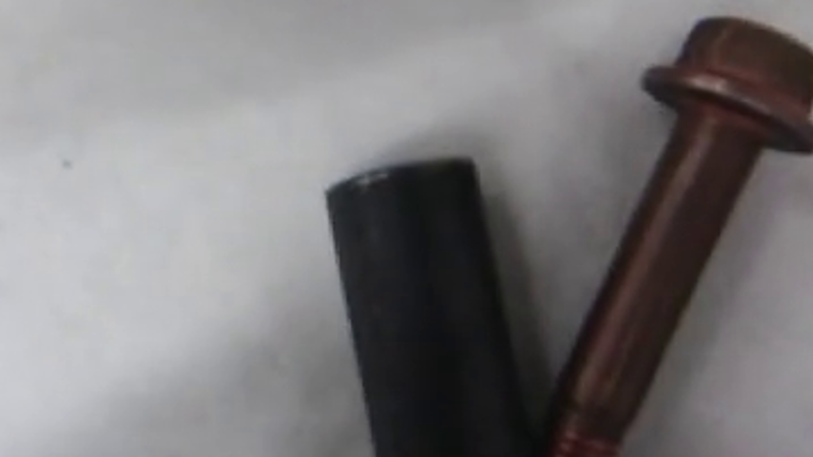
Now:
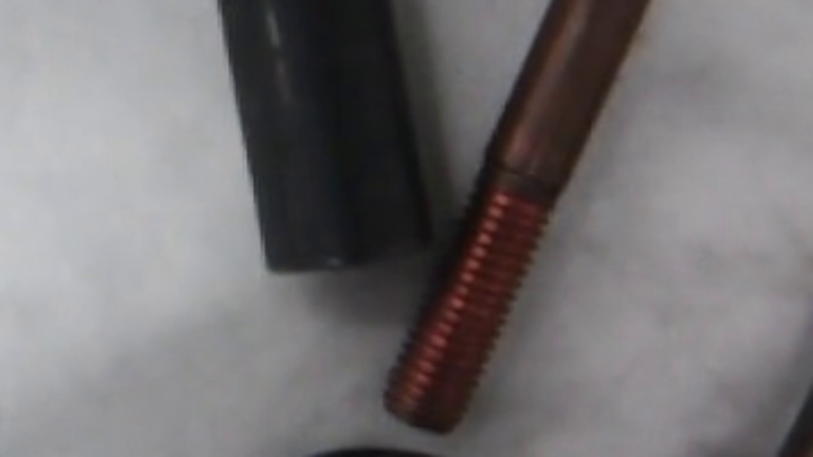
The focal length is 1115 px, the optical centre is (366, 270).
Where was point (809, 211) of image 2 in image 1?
out of view
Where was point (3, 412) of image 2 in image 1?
out of view
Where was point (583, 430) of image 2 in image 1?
out of view
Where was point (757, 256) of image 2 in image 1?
out of view
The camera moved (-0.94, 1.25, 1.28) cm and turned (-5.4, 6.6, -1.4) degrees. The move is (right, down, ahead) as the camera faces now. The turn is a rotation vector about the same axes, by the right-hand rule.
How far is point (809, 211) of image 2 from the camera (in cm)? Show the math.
Match in image 1: out of view, so can't triangulate
Depth by eye ≈ 12.6 cm
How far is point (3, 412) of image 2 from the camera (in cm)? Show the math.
Match in image 1: out of view, so can't triangulate
Depth by eye ≈ 12.2 cm
